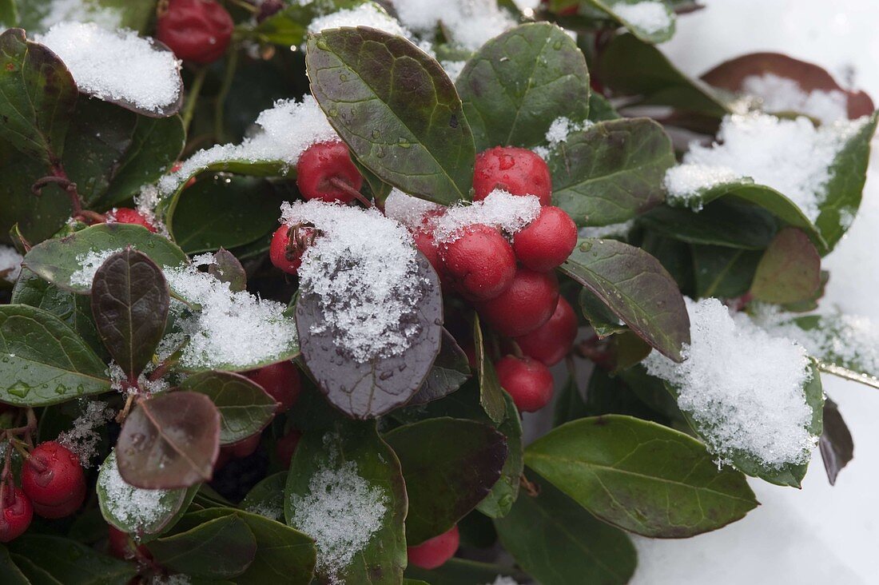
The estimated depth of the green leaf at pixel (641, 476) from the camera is 15 centimeters.
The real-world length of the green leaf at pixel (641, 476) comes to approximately 3 centimeters.
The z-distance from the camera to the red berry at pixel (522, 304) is 13 centimeters.
